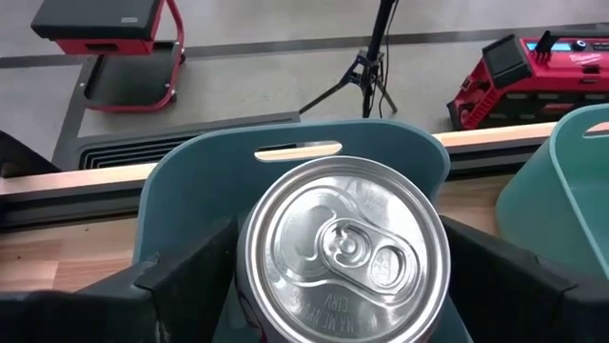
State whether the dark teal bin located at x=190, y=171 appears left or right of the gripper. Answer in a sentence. To reach the dark teal bin located at x=190, y=171, the hand has to go left.
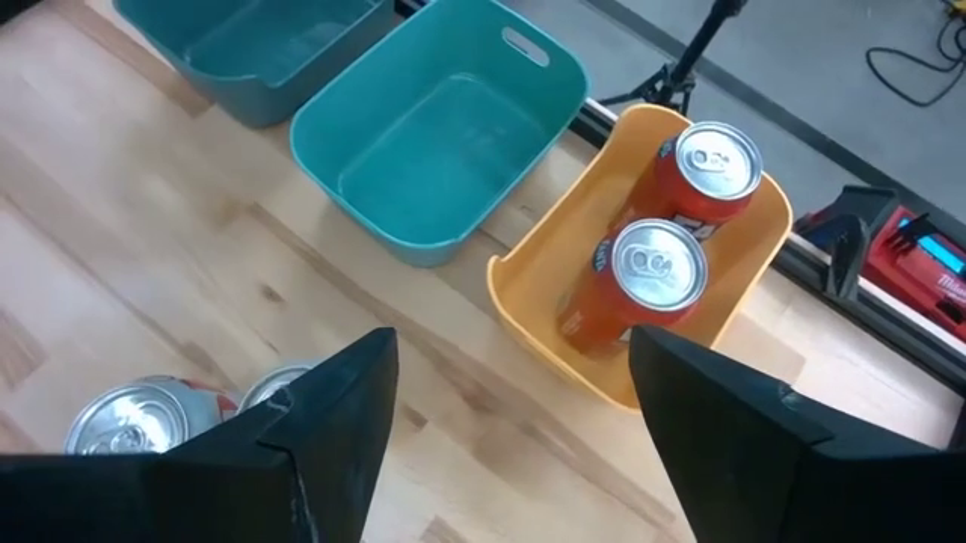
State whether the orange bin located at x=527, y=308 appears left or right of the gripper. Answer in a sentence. To reach the orange bin located at x=527, y=308, the hand has to go right.
